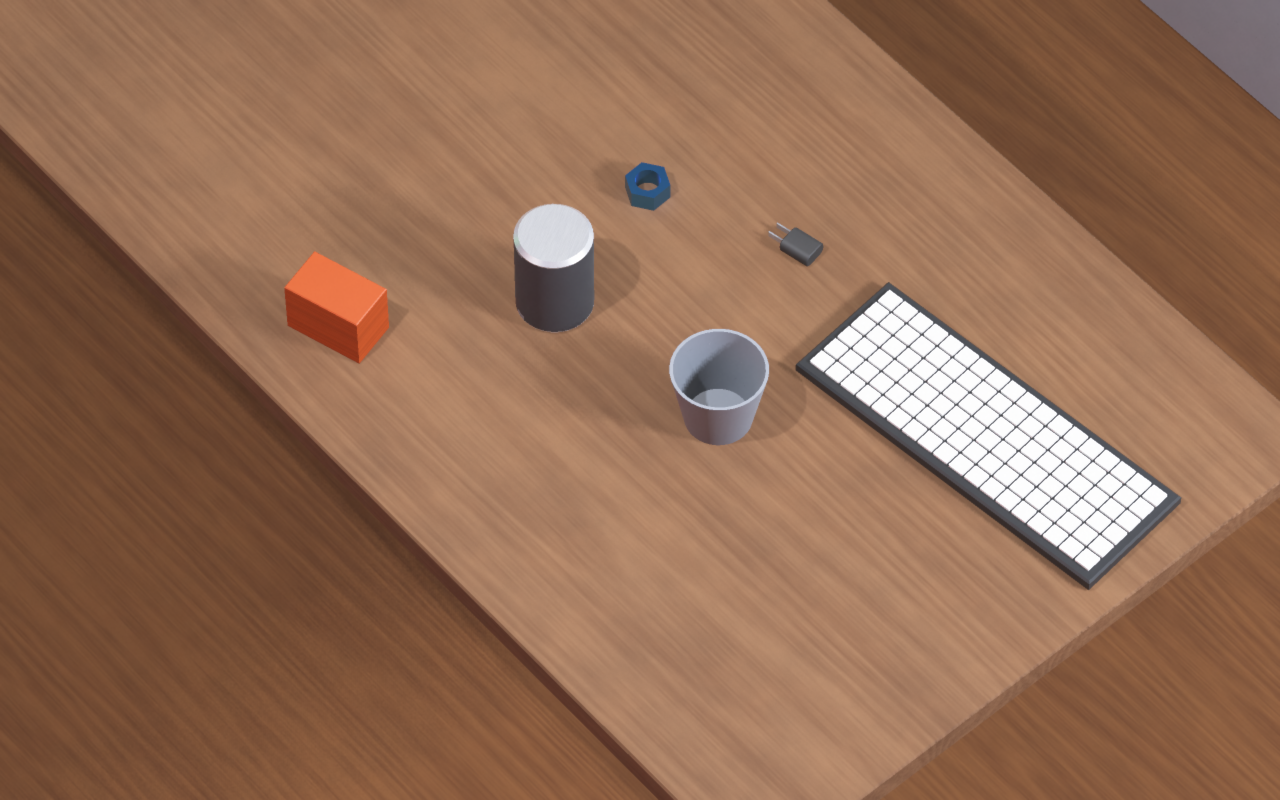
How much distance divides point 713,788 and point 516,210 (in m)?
0.665

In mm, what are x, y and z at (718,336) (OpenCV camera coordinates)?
(72, -58, 5173)

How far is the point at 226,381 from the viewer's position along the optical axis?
6.218 m

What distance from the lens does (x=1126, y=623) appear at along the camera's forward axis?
603.7 centimetres

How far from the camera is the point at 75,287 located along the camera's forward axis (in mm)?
6291

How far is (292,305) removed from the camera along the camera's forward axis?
5.231 meters

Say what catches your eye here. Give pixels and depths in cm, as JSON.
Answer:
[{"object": "can", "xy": [554, 267], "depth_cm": 517.3}, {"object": "keyboard", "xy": [989, 435], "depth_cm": 517.4}]

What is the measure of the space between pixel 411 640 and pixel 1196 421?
1.143 meters

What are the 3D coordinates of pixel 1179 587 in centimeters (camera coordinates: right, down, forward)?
(58.2, 20.2, 606.3)

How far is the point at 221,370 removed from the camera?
622.6 cm

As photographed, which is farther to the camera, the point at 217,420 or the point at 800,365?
the point at 217,420

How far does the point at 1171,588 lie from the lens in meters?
6.062

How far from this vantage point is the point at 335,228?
533.1cm

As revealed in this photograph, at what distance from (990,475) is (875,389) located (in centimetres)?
14.1

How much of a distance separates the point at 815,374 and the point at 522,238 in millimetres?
300

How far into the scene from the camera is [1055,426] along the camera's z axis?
16.995ft

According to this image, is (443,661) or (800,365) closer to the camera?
(800,365)
